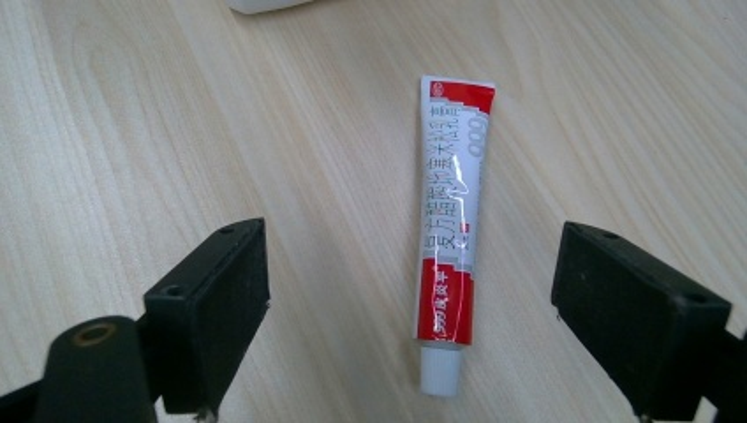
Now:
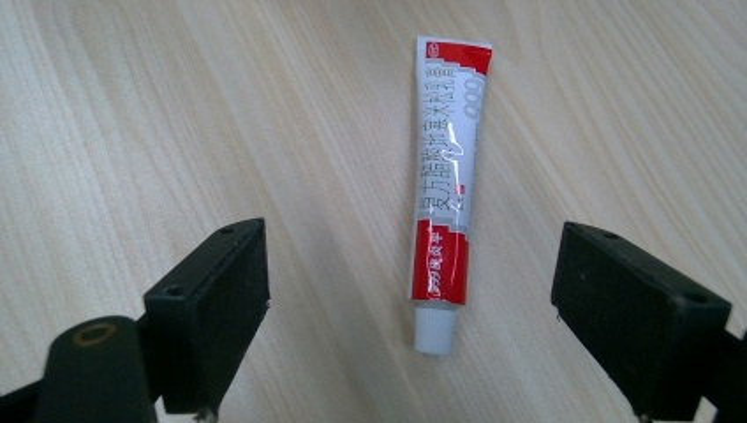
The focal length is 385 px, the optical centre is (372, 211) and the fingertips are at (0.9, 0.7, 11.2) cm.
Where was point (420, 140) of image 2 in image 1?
[425, 178]
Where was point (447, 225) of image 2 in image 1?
[452, 264]
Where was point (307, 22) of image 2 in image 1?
[315, 62]
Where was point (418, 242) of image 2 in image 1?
[423, 280]
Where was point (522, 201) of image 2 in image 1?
[526, 237]
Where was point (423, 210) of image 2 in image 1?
[429, 249]
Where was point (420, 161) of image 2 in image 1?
[425, 199]
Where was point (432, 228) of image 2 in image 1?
[437, 266]
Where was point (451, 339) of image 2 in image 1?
[458, 380]
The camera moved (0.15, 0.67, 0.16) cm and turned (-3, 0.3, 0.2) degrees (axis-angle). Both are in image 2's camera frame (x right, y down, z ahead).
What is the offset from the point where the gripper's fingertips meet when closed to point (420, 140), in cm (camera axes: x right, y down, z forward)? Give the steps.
Match in image 1: (425, 178)
Lens distortion: small
Without the rotation = (425, 178) rotated by (3, -0.3, -0.2) degrees = (423, 157)
Shift in y = 157 - 140 = 17 px
Pixels from centre = 157 - 211 = -54 px
Depth = (focal length × move down - pixels from centre × move ahead) / shift = (385 × 0.67 - (-54) × 0.16) / 17 = (257.95 - (-8.64)) / 17 = 266.59 / 17 = 15.7 cm
Right of the camera = (x - centre x) × depth / focal length = (420 - 372) × 15.7 / 385 = 2.0 cm
Down from the camera = (y - centre y) × depth / focal length = (140 - 211) × 15.7 / 385 = -2.9 cm
Offset = (right, down, depth) - fingertips = (2.0, -2.9, 15.7) - (0.9, 0.7, 11.2) = (1.1, -3.6, 4.5) cm
Between the fingers? no
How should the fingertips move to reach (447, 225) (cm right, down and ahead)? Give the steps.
Match in image 1: (452, 264)
Lens distortion: small
Without the rotation = (452, 264) rotated by (3, -0.3, -0.2) degrees = (450, 243)
Shift in y = 243 - 225 = 18 px
Pixels from centre = 243 - 211 = 32 px
Depth = (focal length × move down - pixels from centre × move ahead) / shift = (385 × 0.67 - 32 × 0.16) / 18 = (257.95 - 5.12) / 18 = 252.83 / 18 = 14.0 cm
Right of the camera = (x - centre x) × depth / focal length = (447 - 372) × 14.0 / 385 = 2.7 cm
Down from the camera = (y - centre y) × depth / focal length = (225 - 211) × 14.0 / 385 = 0.5 cm
Offset = (right, down, depth) - fingertips = (2.7, 0.5, 14.0) - (0.9, 0.7, 11.2) = (1.8, -0.2, 2.8) cm
Between the fingers? no
